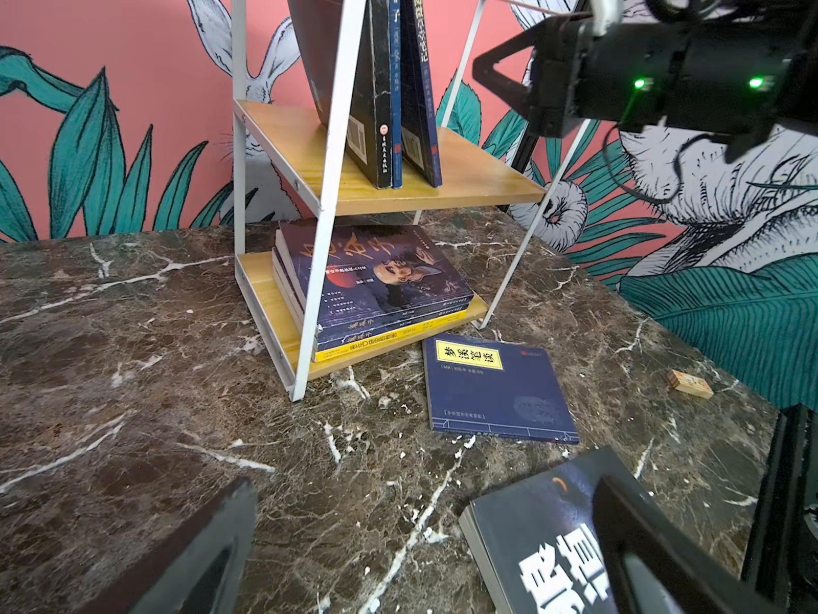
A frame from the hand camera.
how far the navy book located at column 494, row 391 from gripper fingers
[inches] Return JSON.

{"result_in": 13.9}

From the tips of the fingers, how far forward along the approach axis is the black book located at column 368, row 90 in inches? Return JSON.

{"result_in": 8.0}

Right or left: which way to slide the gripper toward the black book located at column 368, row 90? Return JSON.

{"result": "left"}

